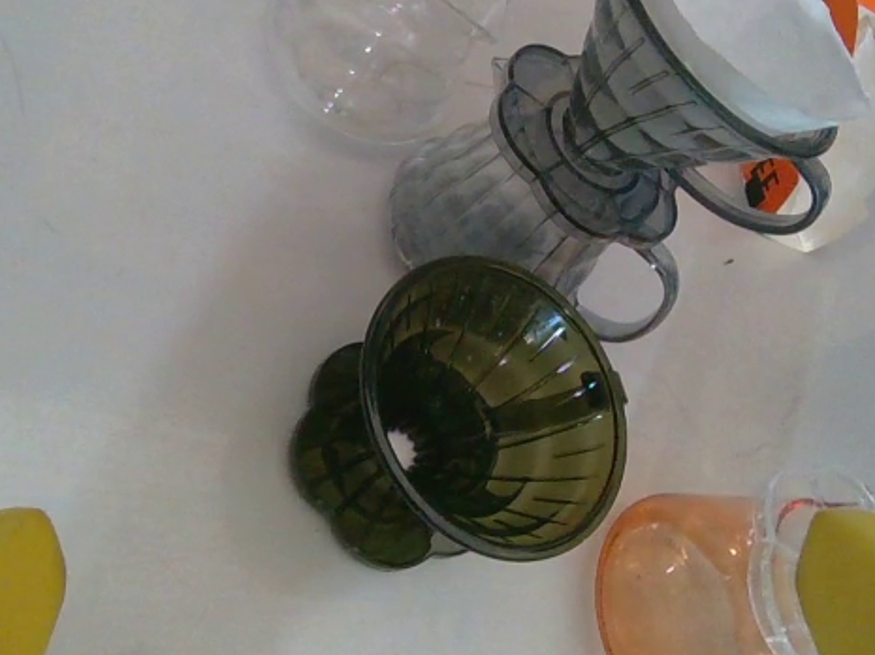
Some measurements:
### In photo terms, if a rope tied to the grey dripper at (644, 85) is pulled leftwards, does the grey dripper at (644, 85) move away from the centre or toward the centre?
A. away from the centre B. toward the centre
B

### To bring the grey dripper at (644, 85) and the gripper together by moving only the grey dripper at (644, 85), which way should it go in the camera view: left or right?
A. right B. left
B

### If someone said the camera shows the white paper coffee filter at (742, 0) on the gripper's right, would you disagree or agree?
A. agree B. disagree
A

